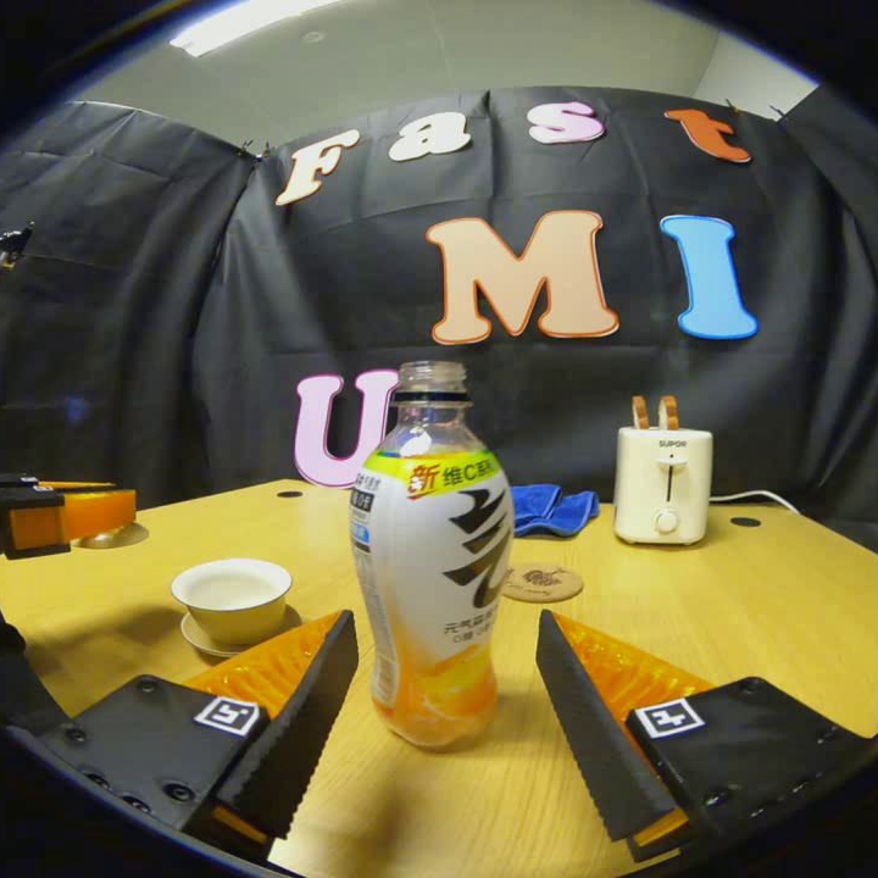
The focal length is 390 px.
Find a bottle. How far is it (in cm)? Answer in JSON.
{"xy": [431, 492], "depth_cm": 12.3}
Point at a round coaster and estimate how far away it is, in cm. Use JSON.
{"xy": [538, 583], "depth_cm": 36.5}
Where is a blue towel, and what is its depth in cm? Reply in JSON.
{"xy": [538, 504], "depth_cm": 64.1}
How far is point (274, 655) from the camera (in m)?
0.10
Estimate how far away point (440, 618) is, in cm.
12.8
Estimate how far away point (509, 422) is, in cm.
76.6
